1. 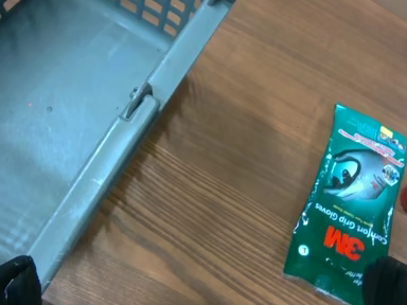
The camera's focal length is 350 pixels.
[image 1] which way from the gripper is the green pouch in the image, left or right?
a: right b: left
a

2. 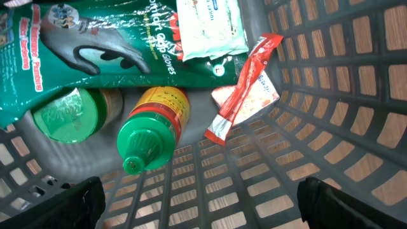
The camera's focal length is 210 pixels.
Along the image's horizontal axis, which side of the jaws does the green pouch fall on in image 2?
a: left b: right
a

